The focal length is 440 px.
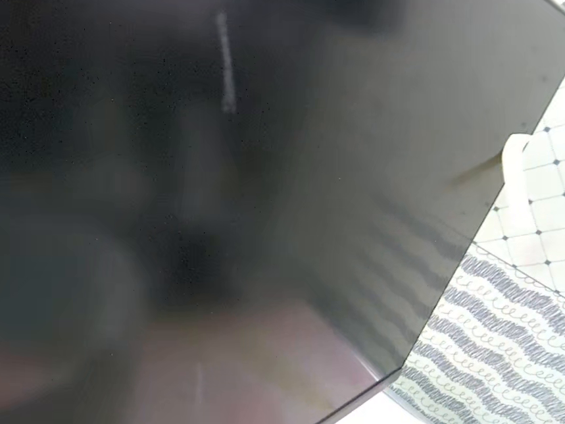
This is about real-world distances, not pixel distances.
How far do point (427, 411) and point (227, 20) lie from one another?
30.88 inches

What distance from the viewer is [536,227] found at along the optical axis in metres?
0.614

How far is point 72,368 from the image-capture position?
0.513ft

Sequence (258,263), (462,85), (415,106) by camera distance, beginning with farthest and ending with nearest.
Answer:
(462,85), (415,106), (258,263)

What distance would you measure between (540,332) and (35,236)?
2.271 feet

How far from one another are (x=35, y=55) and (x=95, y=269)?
0.066 metres

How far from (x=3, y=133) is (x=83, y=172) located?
2.3cm

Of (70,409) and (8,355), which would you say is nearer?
(8,355)

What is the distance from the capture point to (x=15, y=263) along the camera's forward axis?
0.122 metres

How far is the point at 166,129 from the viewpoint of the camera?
13.8cm

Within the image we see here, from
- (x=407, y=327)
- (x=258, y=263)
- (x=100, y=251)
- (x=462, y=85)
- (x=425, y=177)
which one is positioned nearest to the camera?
(x=100, y=251)

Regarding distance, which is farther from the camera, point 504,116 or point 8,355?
point 504,116

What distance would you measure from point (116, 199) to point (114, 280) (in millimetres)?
31

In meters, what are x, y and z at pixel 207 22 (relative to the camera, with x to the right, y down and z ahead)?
(-0.022, -0.051, 0.131)

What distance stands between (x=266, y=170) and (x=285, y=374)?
0.534 feet

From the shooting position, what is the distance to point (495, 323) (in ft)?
2.206

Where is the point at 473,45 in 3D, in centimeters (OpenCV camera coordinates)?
(10.1, -8.3, 25.0)

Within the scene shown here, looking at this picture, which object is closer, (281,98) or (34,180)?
(34,180)

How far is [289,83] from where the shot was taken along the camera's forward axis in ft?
0.548

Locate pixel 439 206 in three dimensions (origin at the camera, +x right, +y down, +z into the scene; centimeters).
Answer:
(11.4, -0.3, 33.5)

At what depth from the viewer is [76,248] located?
0.135m

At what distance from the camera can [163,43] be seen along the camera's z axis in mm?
125

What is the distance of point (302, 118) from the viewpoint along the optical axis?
0.181 metres
